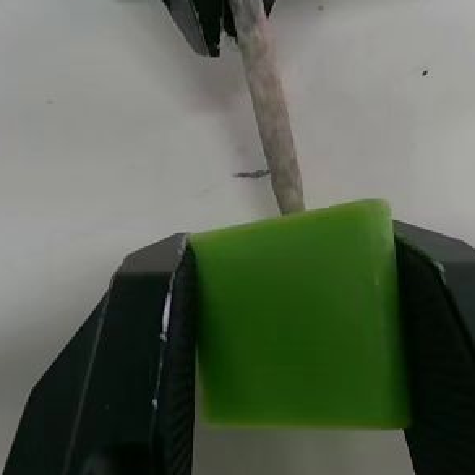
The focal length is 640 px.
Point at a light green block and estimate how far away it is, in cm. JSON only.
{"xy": [300, 313], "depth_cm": 8.3}
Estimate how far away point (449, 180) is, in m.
0.112
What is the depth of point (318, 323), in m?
0.082
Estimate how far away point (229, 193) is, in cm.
11.4
